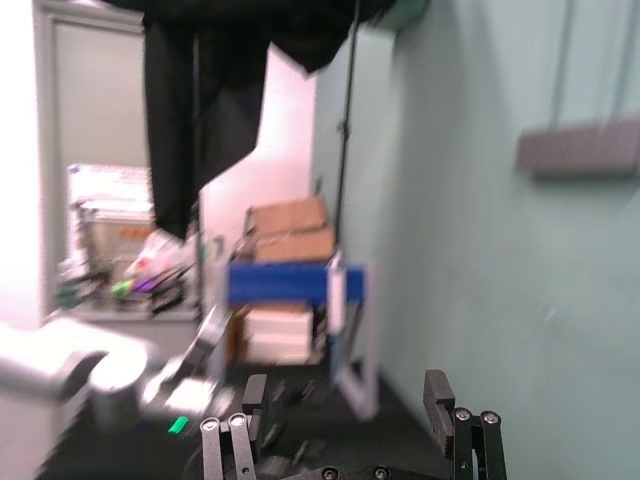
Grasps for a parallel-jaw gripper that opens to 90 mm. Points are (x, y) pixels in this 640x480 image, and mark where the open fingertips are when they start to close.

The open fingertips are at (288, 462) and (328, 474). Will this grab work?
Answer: Yes

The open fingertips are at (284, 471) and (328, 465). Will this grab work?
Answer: Yes

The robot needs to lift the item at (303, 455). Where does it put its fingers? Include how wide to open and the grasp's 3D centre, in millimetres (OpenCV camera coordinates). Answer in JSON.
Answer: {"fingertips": [[283, 471], [330, 466]], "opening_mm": 60, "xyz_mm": [-21, 276, 484]}

